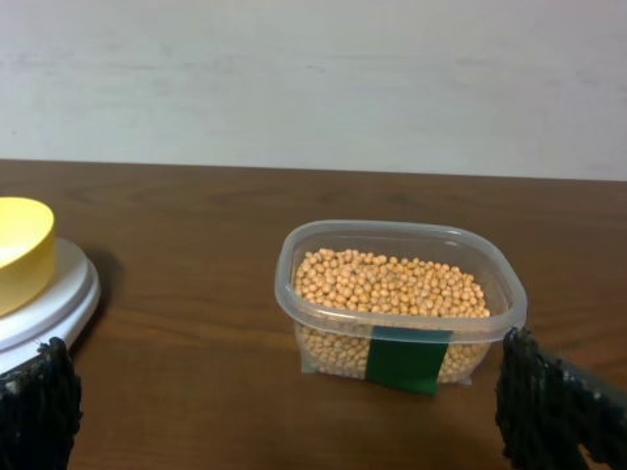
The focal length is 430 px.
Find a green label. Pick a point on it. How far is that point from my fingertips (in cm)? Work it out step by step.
Where the fingertips would meet: pixel (278, 388), depth ≈ 9.5 cm
Green label: pixel (404, 360), depth ≈ 27.0 cm
Forward = object depth - fingertip depth = 27.0 - 9.5 = 17.5 cm
Right of the fingertips ≈ 8.0 cm
Down from the fingertips ≈ 4.7 cm
Straight-line distance = sqrt(forward^2 + right^2 + down^2) = sqrt(17.5^2 + 8.0^2 + 4.7^2) = 19.8 cm
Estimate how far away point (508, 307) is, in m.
0.265
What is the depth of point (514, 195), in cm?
53.3
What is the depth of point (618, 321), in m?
0.338
